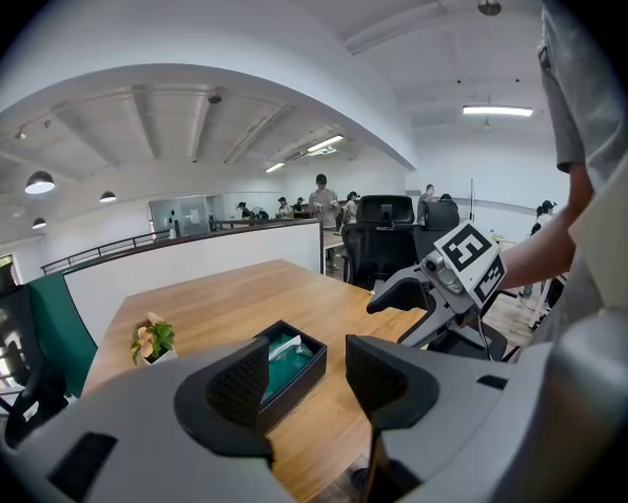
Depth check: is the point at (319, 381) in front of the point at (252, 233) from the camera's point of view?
yes
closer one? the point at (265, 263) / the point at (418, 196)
point at (265, 263)
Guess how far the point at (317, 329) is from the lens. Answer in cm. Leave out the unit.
43.3
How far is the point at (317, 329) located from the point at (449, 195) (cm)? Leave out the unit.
384.1
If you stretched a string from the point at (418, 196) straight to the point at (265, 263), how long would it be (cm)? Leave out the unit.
402.0
